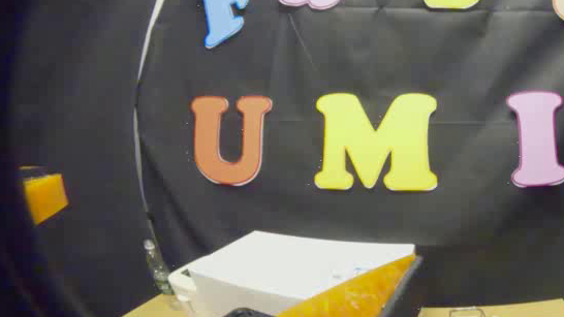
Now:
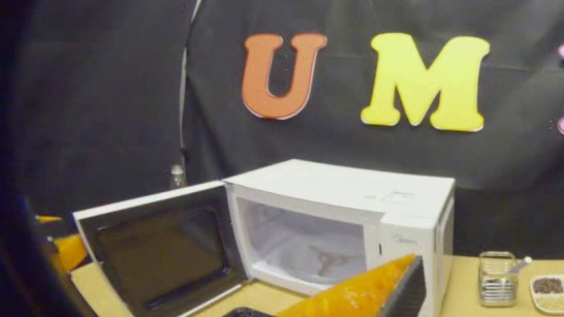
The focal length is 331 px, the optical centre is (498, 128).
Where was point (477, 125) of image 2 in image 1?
[431, 184]
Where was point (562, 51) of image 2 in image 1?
[510, 101]
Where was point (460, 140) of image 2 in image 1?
[416, 200]
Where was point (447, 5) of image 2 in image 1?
[390, 60]
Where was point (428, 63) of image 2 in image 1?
[375, 124]
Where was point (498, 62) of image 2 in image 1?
[446, 117]
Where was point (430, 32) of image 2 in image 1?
[375, 90]
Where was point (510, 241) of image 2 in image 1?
[475, 297]
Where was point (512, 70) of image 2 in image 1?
[462, 125]
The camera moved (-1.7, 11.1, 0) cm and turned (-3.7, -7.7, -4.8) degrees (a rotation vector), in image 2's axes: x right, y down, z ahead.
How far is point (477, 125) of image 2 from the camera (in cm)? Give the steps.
Same point in image 1: (431, 184)
Lens distortion: too large to triangulate
Estimated depth ≈ 90.9 cm
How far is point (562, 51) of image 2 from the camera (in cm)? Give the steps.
Same point in image 1: (510, 101)
Lens distortion: too large to triangulate
Estimated depth ≈ 90.1 cm
